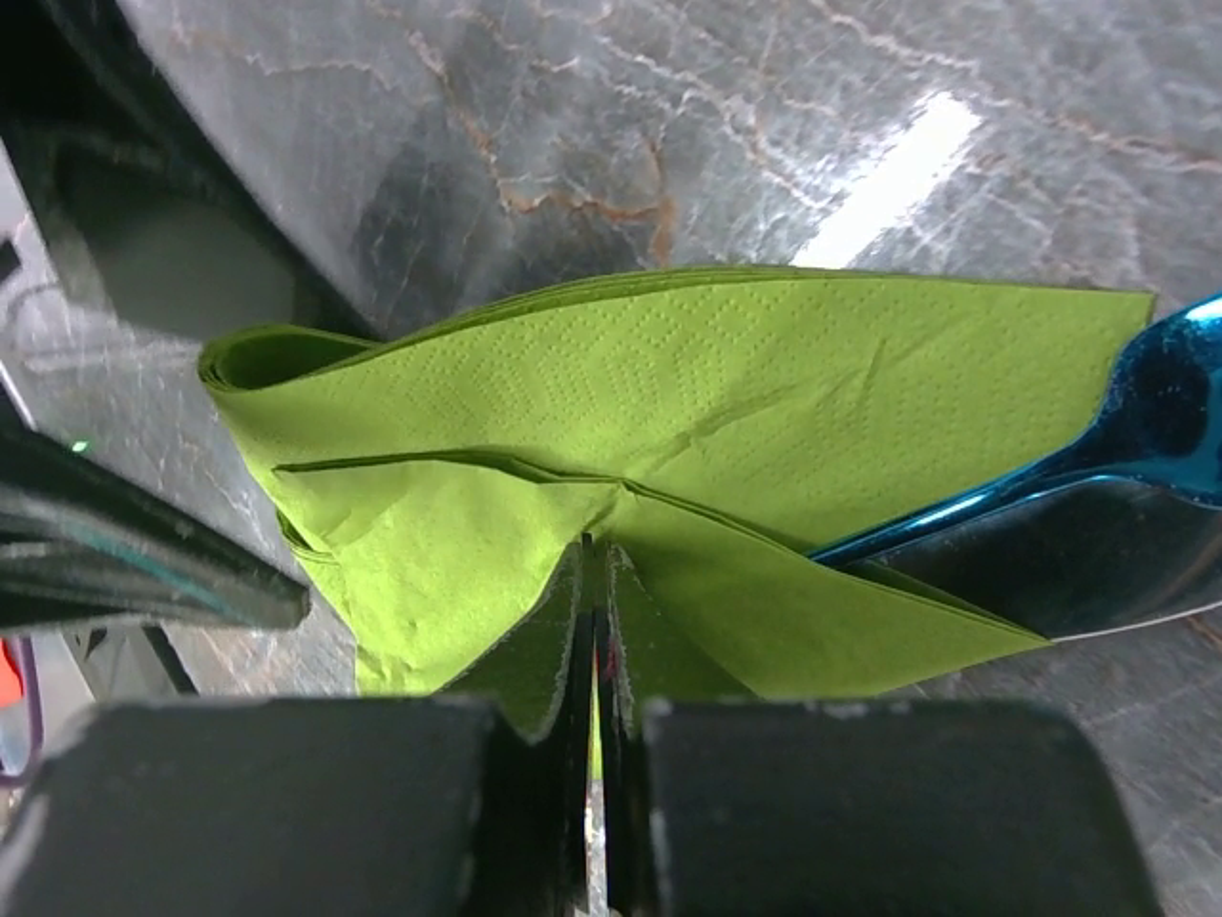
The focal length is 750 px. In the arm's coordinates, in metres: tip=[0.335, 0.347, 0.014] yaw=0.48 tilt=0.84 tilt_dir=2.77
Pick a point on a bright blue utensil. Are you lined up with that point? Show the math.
Bright blue utensil: at (1127, 440)
Going straight down, the gripper lands at: (597, 564)
Offset right in the image ≈ 0.082 m
Offset up in the image ≈ 0.037 m
Image right, in the arm's axes = (cos(yaw), sin(yaw)) = (cos(0.48), sin(0.48)) = (0.887, 0.462)
Image up, in the arm's axes = (-sin(yaw), cos(yaw)) = (-0.462, 0.887)
Move = offset right · image right + offset up · image up = 0.082 · (0.887, 0.462) + 0.037 · (-0.462, 0.887) = (0.056, 0.071) m
Goal = tip + move = (0.335, 0.347) + (0.056, 0.071) = (0.391, 0.418) m
Distance to move = √(0.056² + 0.071²) = 0.090 m
Lined up (within 0.02 m)? 0.090 ≥ 0.02, so no
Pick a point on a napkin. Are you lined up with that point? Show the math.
Napkin: at (669, 421)
Going straight down, the gripper lands at: (597, 564)
Offset right in the image ≈ 0.016 m
Offset up in the image ≈ 0.031 m
Image right, in the arm's axes = (cos(yaw), sin(yaw)) = (cos(0.48), sin(0.48)) = (0.887, 0.462)
Image up, in the arm's axes = (-sin(yaw), cos(yaw)) = (-0.462, 0.887)
Move = offset right · image right + offset up · image up = 0.016 · (0.887, 0.462) + 0.031 · (-0.462, 0.887) = (0.000, 0.035) m
Goal = tip + move = (0.335, 0.347) + (0.000, 0.035) = (0.335, 0.382) m
Distance to move = √(0.000² + 0.035²) = 0.035 m
Lined up (within 0.02 m)? 0.035 ≥ 0.02, so no
